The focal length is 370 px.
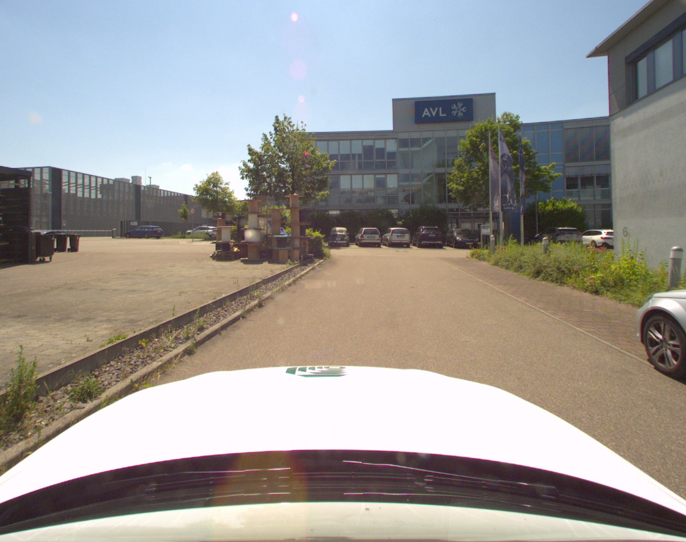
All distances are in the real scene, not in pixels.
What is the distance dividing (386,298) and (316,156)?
828 inches

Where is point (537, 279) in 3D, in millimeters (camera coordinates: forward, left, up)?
(11102, -5490, -180)

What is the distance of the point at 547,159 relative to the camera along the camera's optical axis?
36206mm

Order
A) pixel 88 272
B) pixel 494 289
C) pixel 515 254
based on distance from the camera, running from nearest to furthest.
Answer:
pixel 494 289 < pixel 88 272 < pixel 515 254

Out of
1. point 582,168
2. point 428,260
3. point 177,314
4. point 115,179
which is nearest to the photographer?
point 177,314

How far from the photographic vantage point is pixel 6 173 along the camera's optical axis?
11940 mm

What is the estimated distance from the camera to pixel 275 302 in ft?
26.1

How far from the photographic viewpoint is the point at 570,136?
1400 inches

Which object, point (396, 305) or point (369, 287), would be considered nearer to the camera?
point (396, 305)

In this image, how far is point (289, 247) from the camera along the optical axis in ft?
49.5

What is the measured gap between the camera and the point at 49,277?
10062mm

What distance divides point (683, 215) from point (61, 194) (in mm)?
58229

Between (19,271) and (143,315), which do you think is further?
(19,271)

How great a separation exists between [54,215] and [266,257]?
43996 mm

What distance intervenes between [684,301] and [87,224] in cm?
6093

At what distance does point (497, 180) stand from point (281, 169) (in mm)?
14766

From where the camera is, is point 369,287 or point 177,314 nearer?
point 177,314

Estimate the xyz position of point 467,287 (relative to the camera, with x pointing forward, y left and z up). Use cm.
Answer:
(972, -311, -37)

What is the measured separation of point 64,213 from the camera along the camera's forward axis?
1777 inches

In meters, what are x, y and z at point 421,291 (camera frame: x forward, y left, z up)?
(9.13, -1.85, -0.46)

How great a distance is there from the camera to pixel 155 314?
569 cm

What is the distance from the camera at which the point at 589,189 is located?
35.9 metres

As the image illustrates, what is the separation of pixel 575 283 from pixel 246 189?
23405 mm
